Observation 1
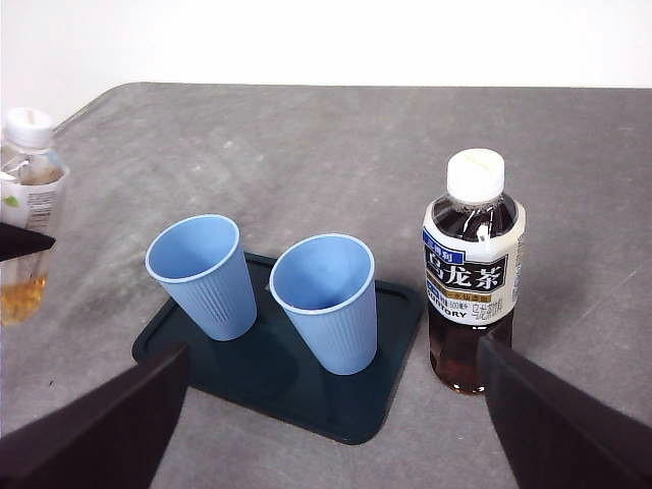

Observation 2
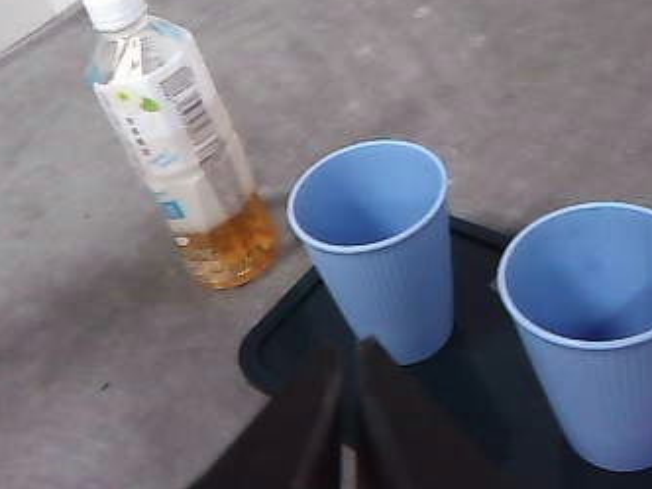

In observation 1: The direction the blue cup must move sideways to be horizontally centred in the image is right.
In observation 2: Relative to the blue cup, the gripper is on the left.
